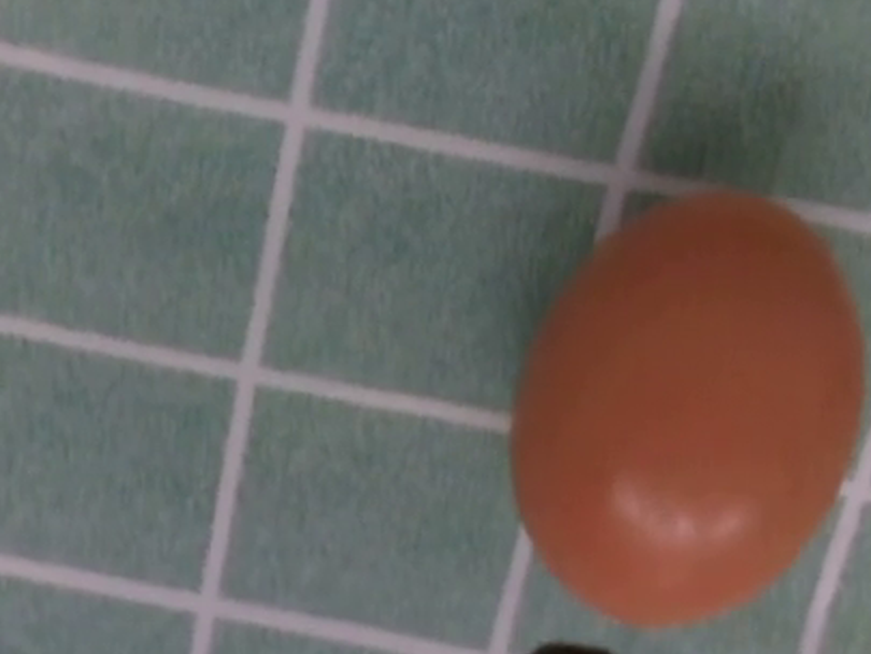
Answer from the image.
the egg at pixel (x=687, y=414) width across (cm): 4.1
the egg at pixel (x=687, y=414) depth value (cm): 15.9
